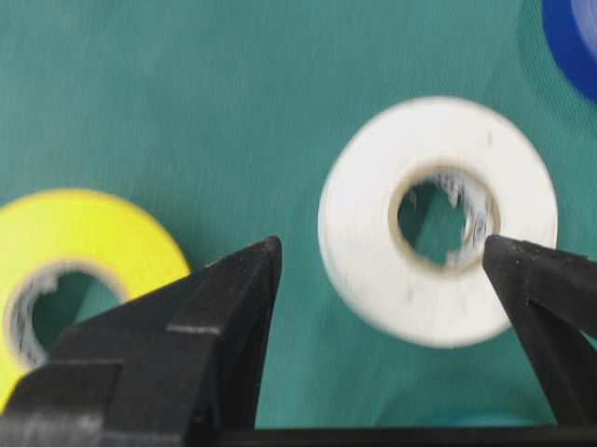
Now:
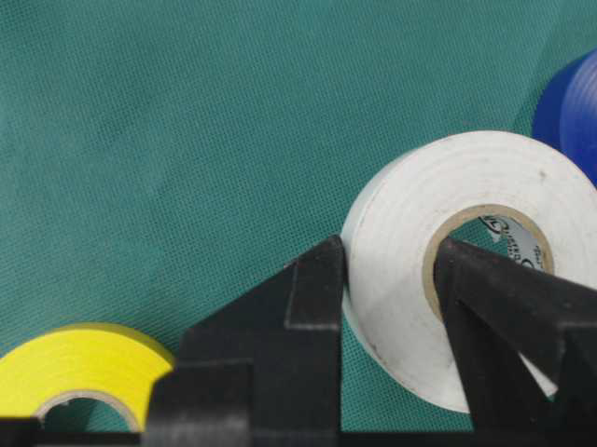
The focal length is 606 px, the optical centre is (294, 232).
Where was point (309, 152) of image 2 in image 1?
[314, 31]
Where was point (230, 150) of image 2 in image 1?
[232, 27]
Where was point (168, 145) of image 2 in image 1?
[167, 21]
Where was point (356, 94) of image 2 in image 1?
out of view
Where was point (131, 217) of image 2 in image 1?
[128, 93]
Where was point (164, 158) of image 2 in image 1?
[163, 34]
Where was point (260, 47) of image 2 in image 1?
out of view
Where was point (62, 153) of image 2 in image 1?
[58, 26]
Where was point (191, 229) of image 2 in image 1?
[190, 107]
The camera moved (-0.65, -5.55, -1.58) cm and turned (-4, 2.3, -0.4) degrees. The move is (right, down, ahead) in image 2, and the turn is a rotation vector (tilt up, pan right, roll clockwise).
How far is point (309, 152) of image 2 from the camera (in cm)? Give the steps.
Same point in image 1: (314, 31)
Lens distortion: small
Without the rotation = (314, 31) rotated by (4, -2.3, 0.4) degrees = (291, -17)
Parallax in y = -17 - 152 = -169 px
Pixels from centre = -17 - 232 = -249 px
Depth = (focal length × move down - pixels from centre × move ahead) / parallax = (606 × (-5.55) - (-249) × (-1.58)) / (-169) = (-3363.3 - 393.42) / (-169) = -3756.72 / (-169) = 22.2 cm
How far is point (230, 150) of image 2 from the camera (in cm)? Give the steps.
Same point in image 1: (232, 27)
Lens distortion: small
Without the rotation = (232, 27) rotated by (4, -2.3, 0.4) degrees = (207, -23)
Parallax in y = -23 - 150 = -173 px
Pixels from centre = -23 - 232 = -255 px
Depth = (focal length × move down - pixels from centre × move ahead) / parallax = (606 × (-5.55) - (-255) × (-1.58)) / (-173) = (-3363.3 - 402.9) / (-173) = -3766.2 / (-173) = 21.8 cm
